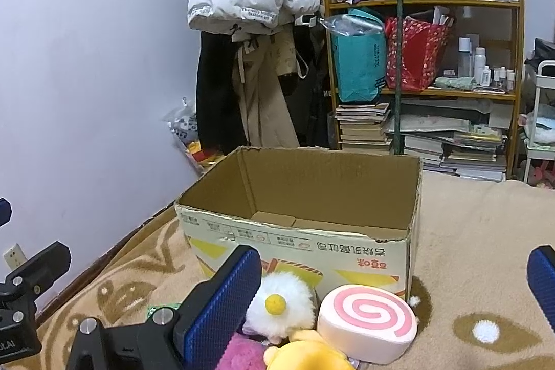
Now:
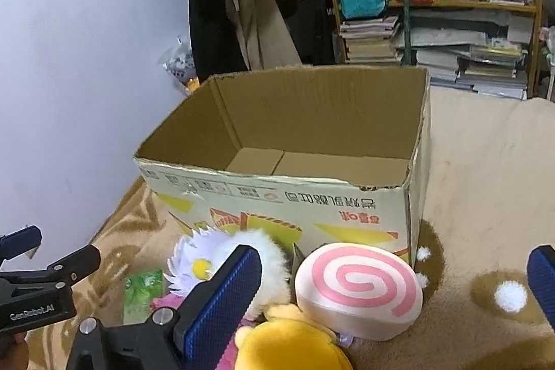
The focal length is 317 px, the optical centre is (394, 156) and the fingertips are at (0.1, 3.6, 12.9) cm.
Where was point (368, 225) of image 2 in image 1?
[377, 270]
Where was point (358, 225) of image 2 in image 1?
[370, 270]
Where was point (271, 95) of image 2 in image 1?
[290, 170]
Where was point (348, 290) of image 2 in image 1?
[361, 316]
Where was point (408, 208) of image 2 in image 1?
[408, 257]
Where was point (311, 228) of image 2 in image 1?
[331, 273]
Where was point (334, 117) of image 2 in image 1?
[343, 192]
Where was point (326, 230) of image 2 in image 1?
[343, 274]
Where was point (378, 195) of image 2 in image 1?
[388, 245]
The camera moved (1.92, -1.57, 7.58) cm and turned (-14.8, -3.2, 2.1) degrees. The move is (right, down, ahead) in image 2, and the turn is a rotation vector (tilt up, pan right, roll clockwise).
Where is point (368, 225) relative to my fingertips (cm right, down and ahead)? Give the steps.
In image 1: (377, 270)
Lens distortion: too large to triangulate
Depth by eye ≈ 19.7 cm
Right of the camera = (x - centre x) * depth / focal length = (368 - 394) * 19.7 / 317 = -1.6 cm
Down from the camera = (y - centre y) * depth / focal length = (225 - 156) * 19.7 / 317 = 4.3 cm
Offset = (right, down, depth) - fingertips = (-1.6, 4.3, 19.7) - (0.1, 3.6, 12.9) = (-1.7, 0.7, 6.8) cm
If I closed now, would that point be between the fingertips? no
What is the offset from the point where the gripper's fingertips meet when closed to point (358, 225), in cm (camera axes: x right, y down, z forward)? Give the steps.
In image 1: (370, 270)
Lens distortion: too large to triangulate
Depth by eye ≈ 19.9 cm
Right of the camera = (x - centre x) * depth / focal length = (358 - 394) * 19.9 / 317 = -2.3 cm
Down from the camera = (y - centre y) * depth / focal length = (225 - 156) * 19.9 / 317 = 4.3 cm
Offset = (right, down, depth) - fingertips = (-2.3, 4.3, 19.9) - (0.1, 3.6, 12.9) = (-2.4, 0.7, 7.0) cm
If I closed now, would that point be between the fingertips? no
